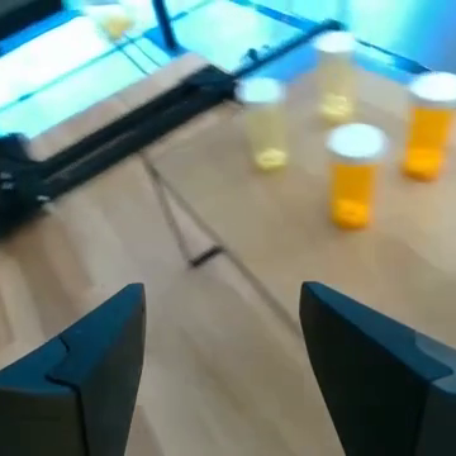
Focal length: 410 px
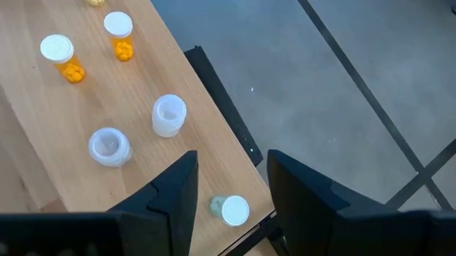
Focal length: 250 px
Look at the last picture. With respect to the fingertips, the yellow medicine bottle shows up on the left side of the frame.
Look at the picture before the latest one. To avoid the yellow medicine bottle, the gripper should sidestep left.
